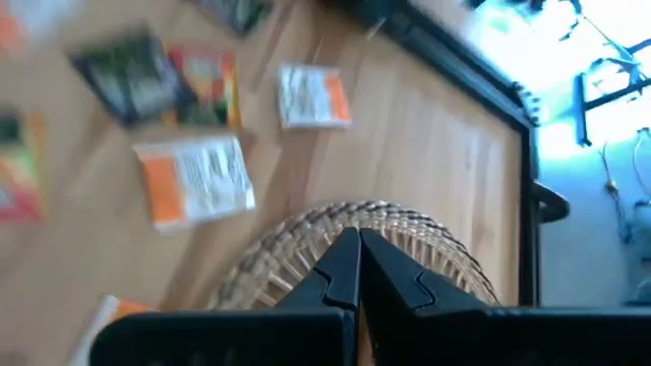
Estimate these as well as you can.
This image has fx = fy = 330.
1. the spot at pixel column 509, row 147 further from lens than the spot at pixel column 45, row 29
Yes.
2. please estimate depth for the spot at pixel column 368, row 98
39.3 centimeters.
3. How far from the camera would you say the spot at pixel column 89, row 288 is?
21.9 centimeters.
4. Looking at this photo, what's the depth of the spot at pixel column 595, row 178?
239.6 centimeters.
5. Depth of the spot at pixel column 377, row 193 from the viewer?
35.9 centimeters.
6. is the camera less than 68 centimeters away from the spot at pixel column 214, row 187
Yes.
